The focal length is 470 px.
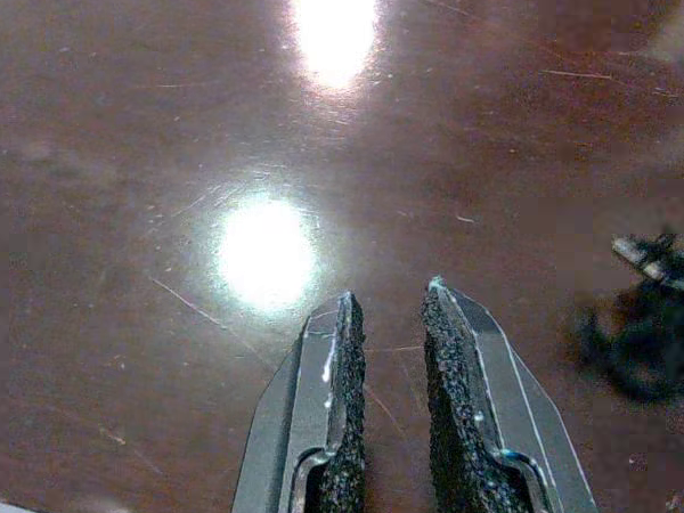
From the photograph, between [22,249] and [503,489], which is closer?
[503,489]

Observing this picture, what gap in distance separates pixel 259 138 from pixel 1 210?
0.098m

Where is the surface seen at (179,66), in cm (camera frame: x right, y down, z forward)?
(-7.4, -8.7, 20.9)

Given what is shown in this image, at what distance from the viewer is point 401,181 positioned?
0.181 m

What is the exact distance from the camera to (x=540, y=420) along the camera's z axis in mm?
68

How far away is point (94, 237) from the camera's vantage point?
162mm

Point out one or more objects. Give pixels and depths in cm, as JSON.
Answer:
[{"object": "keys", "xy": [645, 332], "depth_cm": 14.9}]

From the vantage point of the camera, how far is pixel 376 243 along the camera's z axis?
167 mm

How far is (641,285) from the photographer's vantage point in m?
0.158

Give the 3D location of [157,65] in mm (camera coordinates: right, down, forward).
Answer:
(-84, -87, 209)

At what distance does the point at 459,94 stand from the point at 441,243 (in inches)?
3.17

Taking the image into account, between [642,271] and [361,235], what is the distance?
95 mm

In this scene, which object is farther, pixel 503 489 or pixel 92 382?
pixel 92 382

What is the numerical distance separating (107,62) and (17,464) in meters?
0.170

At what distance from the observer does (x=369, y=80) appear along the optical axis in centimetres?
20.9

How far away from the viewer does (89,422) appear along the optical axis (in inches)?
5.16

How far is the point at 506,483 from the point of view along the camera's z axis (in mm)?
63

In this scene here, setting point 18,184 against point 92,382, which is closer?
point 92,382
